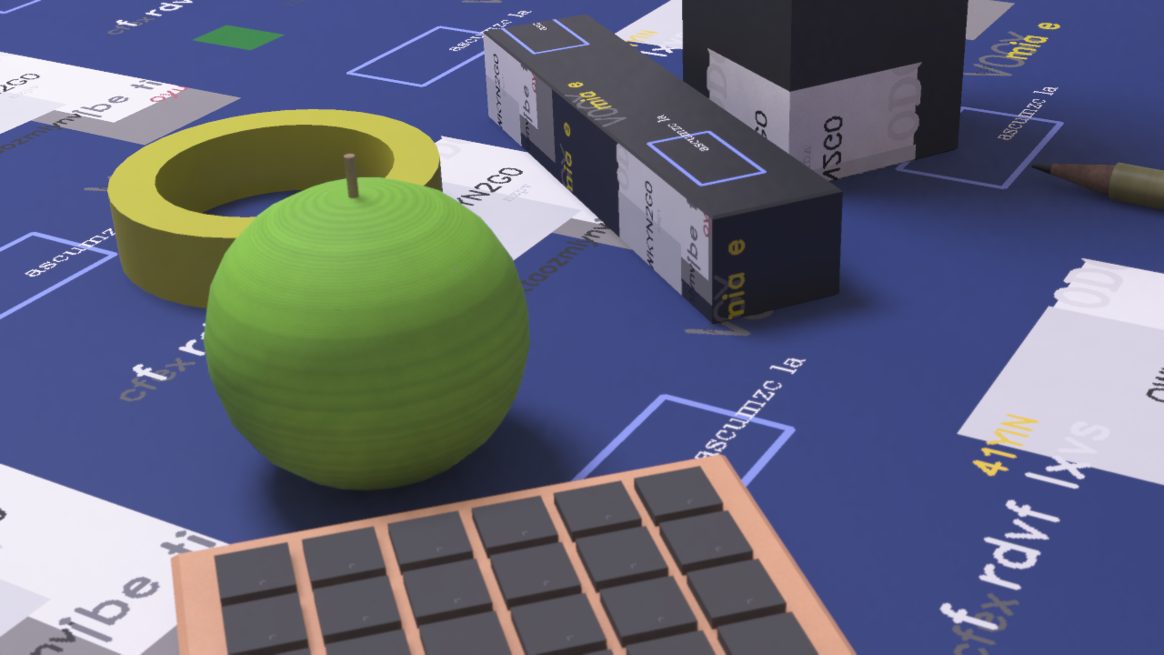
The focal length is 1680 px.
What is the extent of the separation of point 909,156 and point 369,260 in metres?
0.265

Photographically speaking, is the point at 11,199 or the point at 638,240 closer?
the point at 638,240

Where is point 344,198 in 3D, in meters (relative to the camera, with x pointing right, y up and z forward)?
(-0.056, 0.030, 0.393)

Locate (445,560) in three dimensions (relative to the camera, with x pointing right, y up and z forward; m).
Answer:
(-0.029, -0.050, 0.362)

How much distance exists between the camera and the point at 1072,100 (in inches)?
24.84

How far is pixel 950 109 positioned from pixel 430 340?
274 mm

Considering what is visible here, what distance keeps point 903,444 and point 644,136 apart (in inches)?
5.74

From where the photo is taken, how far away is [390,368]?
0.374m

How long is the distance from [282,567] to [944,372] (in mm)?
192

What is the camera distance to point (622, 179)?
0.524 m

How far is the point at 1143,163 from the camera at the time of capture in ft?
1.890

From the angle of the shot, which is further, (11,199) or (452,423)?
(11,199)

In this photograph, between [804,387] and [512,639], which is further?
[804,387]

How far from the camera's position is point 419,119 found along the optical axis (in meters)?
0.639

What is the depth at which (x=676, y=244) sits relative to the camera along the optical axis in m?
0.496

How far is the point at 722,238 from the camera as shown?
47.3 cm

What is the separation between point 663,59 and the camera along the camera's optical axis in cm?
68.9
